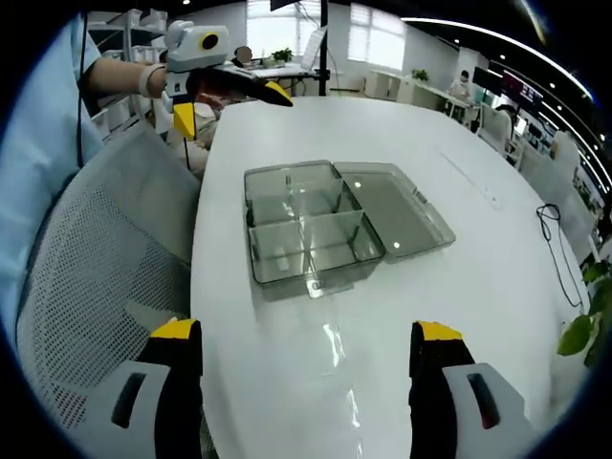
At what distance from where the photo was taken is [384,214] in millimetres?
231

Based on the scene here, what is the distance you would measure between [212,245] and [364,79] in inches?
205.43

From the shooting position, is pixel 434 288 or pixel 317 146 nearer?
pixel 434 288

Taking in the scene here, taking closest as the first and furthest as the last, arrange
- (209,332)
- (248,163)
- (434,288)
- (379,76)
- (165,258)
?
(209,332), (434,288), (165,258), (248,163), (379,76)

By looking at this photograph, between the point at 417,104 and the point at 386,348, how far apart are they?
3.96 metres

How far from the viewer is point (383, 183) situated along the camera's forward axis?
27.1cm

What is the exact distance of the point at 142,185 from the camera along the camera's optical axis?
204mm

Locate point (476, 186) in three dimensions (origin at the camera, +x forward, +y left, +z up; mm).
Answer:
(342, -400, 111)

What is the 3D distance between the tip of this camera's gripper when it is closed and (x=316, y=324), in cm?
5.3

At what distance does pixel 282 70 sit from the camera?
0.75 meters

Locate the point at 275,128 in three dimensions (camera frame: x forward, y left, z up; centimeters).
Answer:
(44.7, 7.7, 26.1)

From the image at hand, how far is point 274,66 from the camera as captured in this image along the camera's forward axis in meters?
2.22

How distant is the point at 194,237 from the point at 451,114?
13.216 ft

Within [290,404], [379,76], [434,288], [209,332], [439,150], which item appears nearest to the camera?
[290,404]

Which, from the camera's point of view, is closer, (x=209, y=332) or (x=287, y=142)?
(x=209, y=332)

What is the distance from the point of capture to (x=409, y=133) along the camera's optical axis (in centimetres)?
49.2

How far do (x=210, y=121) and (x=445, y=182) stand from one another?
48.90 inches

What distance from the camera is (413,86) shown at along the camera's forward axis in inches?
94.32

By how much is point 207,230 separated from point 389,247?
21.8 cm

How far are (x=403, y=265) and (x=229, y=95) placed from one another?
0.33m

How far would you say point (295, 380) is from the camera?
0.14 metres

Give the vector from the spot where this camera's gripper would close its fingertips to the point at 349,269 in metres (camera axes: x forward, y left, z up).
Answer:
(0.038, -0.031, 0.033)

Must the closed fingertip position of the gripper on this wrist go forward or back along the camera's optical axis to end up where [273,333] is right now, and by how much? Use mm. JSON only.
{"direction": "forward", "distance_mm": 41}

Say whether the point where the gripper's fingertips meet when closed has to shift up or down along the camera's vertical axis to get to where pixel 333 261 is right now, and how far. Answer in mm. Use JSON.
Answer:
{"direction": "up", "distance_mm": 33}

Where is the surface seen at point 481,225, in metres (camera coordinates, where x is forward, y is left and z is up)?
(0.263, -0.313, 0.016)

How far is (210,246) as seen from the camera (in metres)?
0.22
